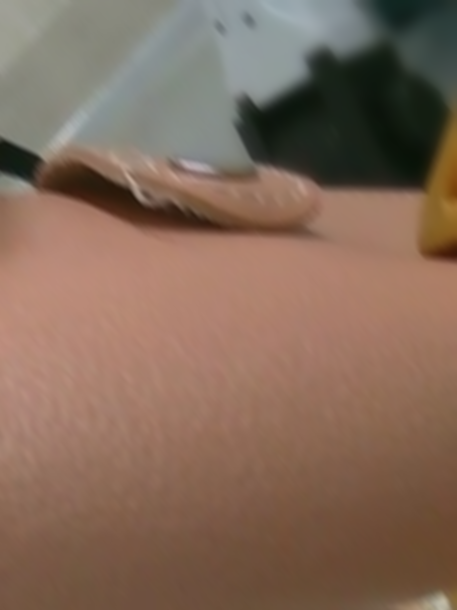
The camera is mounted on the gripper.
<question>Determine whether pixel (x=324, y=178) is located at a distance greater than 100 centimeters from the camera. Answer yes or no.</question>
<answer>no</answer>
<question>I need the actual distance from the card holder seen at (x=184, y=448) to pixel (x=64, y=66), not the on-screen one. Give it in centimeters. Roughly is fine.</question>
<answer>75 centimeters</answer>
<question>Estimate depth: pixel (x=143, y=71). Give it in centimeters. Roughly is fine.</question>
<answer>77 centimeters</answer>
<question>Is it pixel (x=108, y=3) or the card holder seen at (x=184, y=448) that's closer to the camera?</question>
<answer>the card holder seen at (x=184, y=448)</answer>
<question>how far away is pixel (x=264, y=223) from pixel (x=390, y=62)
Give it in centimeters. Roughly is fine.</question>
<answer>34 centimeters</answer>
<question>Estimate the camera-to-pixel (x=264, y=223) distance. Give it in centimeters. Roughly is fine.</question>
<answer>9 centimeters</answer>
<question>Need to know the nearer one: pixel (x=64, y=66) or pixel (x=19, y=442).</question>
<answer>pixel (x=19, y=442)</answer>
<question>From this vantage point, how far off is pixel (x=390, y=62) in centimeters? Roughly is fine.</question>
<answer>41 centimeters</answer>
